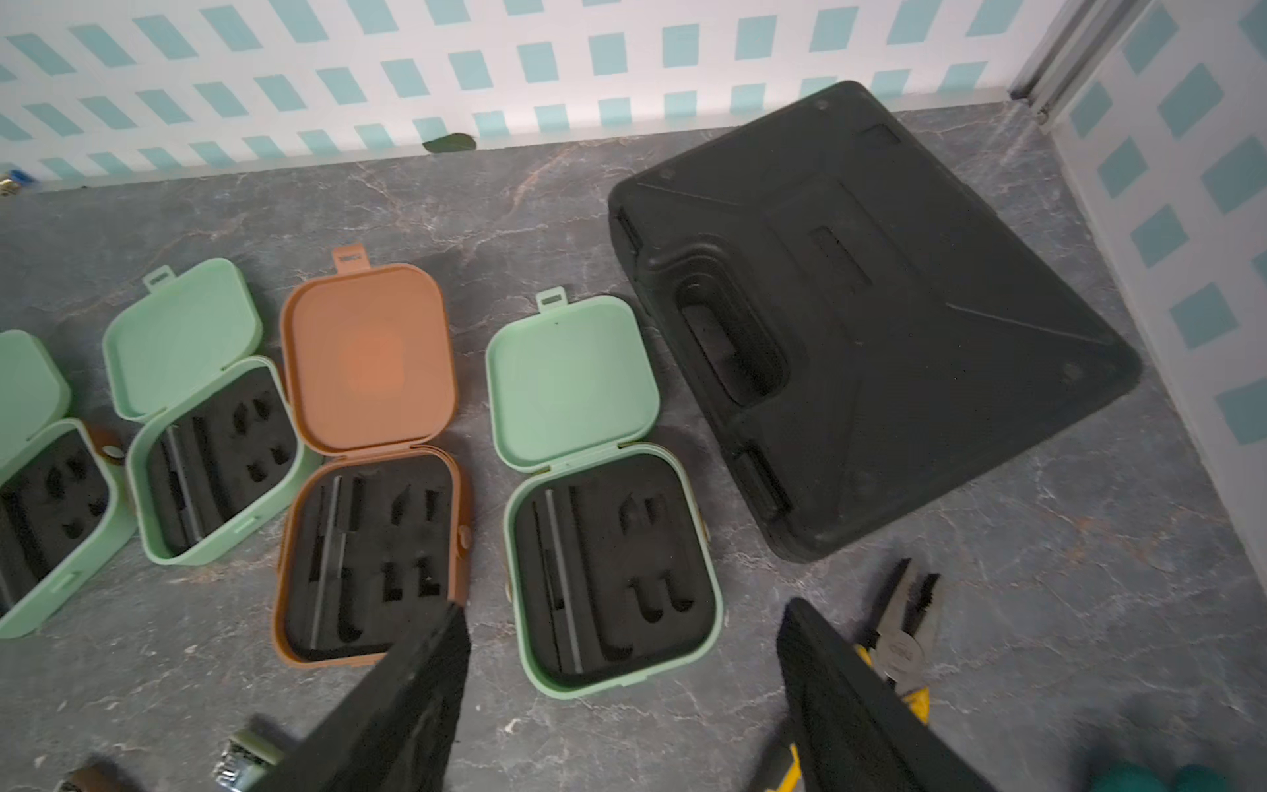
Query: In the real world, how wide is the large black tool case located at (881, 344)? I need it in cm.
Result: 19.0 centimetres
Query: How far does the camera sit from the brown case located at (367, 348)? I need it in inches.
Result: 11.4 inches
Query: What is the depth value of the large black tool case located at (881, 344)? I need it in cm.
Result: 22.3 centimetres
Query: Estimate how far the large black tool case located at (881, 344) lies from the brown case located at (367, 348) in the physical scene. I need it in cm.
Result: 30.3 centimetres
